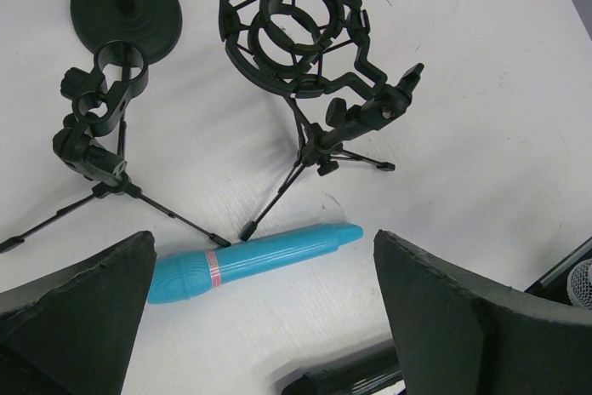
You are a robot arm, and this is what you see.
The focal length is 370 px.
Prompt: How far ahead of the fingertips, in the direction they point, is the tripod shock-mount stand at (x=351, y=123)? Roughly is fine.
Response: Approximately 13cm.

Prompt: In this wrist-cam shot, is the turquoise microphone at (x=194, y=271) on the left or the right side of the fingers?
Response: That's left.

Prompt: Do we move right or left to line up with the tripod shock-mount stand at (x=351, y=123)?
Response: Right, as far as I can tell.

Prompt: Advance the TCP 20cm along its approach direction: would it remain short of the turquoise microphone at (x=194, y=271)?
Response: no

